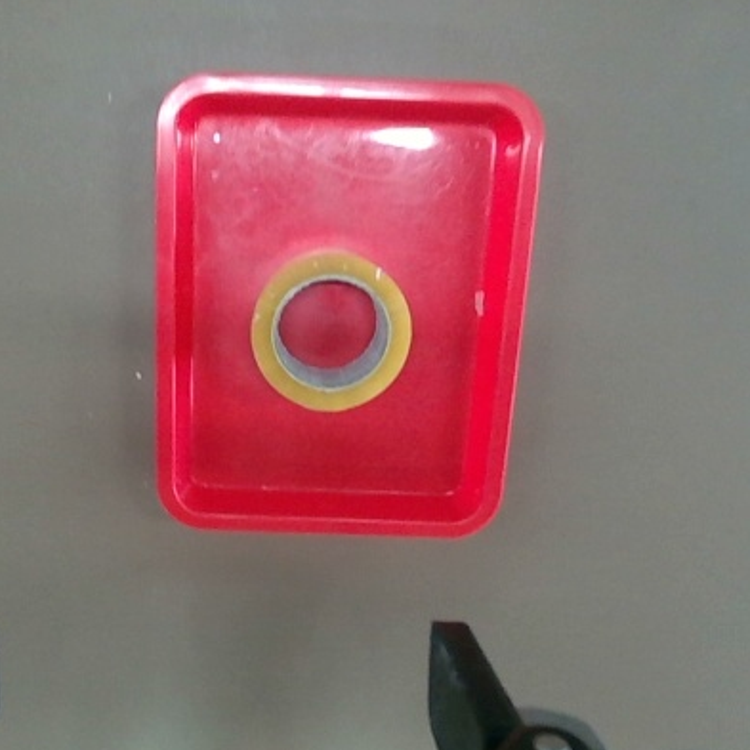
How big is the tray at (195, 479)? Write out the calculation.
True size ≈ 33.0 cm
Opposite edges: (337, 531), (351, 81)
Size in pixels = √((351 - 337)² + (531 - 81)²) = 450 px
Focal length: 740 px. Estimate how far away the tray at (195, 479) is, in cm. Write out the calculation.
Distance from the camera = focal length · true size / size in pixels = 740 · 33.0 / 450 = 54.3 cm
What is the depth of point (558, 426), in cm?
58.3
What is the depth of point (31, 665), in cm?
64.3
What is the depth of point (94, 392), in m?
0.582
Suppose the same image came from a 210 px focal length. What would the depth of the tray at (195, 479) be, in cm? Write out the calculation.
Distance from the camera = focal length · true size / size in pixels = 210 · 33.0 / 450 = 15.4 cm
